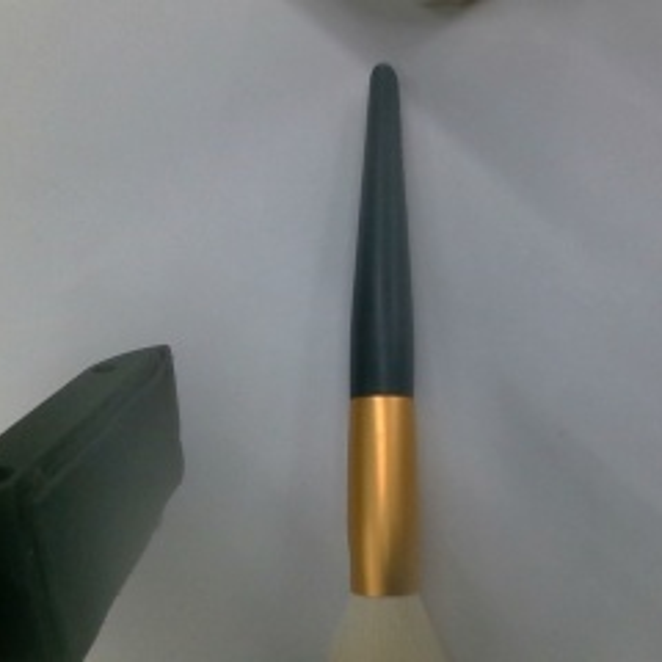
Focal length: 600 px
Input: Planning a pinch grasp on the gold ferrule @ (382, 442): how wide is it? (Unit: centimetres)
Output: Roughly 1.6 centimetres.
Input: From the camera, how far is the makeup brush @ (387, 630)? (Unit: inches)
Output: Depth: 6.0 inches.
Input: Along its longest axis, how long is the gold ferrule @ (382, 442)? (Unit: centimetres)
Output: 4.5 centimetres end to end.
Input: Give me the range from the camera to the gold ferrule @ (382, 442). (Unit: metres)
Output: Estimated at 0.145 metres.
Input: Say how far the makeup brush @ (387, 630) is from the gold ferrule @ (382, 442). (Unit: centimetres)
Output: The distance is about 5.0 centimetres.
